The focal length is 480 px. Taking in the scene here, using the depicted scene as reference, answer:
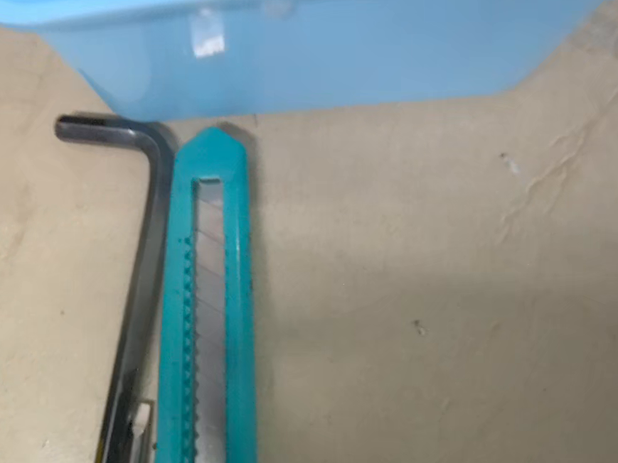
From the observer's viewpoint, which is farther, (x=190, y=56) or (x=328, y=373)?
(x=328, y=373)

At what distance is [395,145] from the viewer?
0.16 meters

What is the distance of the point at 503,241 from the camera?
0.15 metres

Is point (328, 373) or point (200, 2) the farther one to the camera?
point (328, 373)

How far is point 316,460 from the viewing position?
141 mm

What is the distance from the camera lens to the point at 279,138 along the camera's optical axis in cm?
15.9

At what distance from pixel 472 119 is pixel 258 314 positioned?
86 mm

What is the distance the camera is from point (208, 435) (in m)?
0.14

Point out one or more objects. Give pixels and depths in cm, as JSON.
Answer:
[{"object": "bench", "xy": [607, 297], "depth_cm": 15.1}]

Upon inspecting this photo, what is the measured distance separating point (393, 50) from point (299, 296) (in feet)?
0.23

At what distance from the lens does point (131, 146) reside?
15.4 cm

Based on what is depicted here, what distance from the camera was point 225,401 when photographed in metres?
0.14

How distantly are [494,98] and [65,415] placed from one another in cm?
16.3

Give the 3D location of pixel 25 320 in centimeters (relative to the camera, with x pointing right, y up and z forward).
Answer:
(-9.5, -2.8, 14.7)

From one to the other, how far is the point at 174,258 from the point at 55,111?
0.237 ft

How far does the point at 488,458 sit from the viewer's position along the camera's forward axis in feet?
0.47

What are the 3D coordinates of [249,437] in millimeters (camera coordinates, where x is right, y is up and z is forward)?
(-17, -54, 132)
